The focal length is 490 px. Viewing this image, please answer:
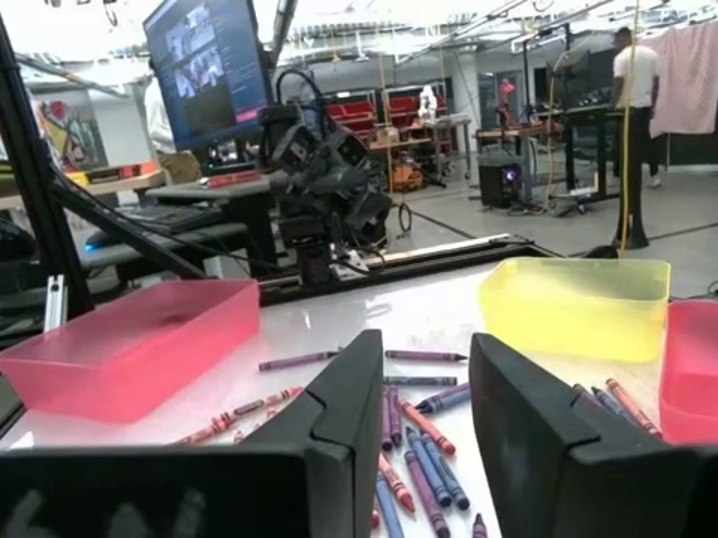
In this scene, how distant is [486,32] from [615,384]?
5.566 meters

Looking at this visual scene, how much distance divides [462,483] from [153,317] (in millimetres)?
536

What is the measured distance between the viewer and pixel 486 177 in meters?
4.627

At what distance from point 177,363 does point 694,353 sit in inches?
20.46

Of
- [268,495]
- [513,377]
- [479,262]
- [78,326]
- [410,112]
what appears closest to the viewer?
[268,495]

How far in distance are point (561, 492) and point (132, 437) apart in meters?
0.508

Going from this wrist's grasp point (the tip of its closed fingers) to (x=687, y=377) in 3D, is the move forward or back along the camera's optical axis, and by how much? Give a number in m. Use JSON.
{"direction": "forward", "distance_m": 0.311}

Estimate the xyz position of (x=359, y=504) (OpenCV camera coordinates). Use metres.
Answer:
(0.000, 0.034, 0.070)

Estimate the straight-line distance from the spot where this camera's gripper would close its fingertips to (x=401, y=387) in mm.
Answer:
402

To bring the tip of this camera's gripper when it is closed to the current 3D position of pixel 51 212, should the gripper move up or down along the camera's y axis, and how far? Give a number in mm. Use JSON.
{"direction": "up", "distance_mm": 95}

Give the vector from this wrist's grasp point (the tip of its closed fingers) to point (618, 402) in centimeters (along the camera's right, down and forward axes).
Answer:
(19.0, 8.7, 26.6)

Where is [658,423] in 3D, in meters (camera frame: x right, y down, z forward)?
(0.230, 0.119, 0.361)

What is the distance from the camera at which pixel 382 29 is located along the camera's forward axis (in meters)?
5.055

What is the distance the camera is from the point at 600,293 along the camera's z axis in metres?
0.571

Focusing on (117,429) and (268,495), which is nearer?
(268,495)

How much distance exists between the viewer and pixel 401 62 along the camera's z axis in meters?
5.253

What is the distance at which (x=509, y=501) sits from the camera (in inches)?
3.15

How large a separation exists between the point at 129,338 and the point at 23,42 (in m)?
4.939

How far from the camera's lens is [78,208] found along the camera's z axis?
706 millimetres

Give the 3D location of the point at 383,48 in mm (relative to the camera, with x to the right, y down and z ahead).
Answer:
(268, -2336, 5141)

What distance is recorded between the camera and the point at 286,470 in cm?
3.6

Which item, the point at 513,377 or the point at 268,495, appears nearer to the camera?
the point at 268,495

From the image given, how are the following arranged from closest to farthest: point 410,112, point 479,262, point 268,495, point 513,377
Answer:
1. point 268,495
2. point 513,377
3. point 479,262
4. point 410,112

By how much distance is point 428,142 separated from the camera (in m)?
5.314

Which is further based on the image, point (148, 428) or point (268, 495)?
point (148, 428)

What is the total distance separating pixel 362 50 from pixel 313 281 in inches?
191.81

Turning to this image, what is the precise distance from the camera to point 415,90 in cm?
523.2
